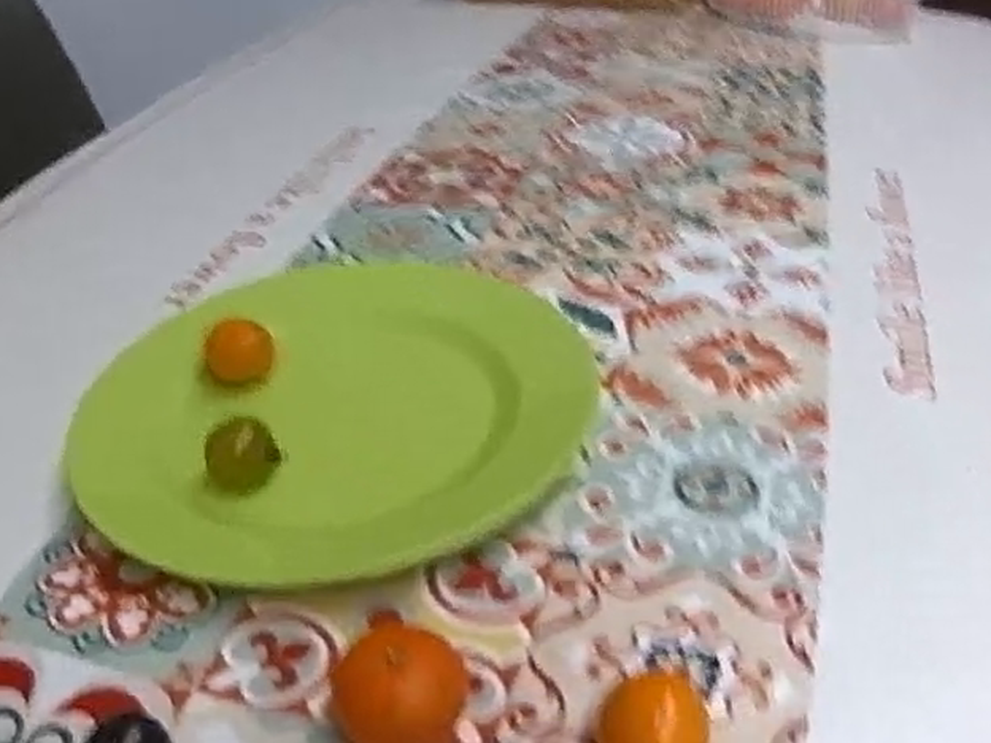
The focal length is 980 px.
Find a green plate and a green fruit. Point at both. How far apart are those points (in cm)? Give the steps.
Green plate: at (437, 475), depth ≈ 37.2 cm
Green fruit: at (239, 454), depth ≈ 36.6 cm
Gap in the image plane ≈ 7.6 cm
Depth gap = 37.2 - 36.6 = 0.6 cm
Total distance = √(gap in the image plane² + depth gap²) = √(7.6² + 0.6²) = 7.6 cm
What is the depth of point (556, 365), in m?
0.400
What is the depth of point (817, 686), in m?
0.291
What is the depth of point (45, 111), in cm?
112.2
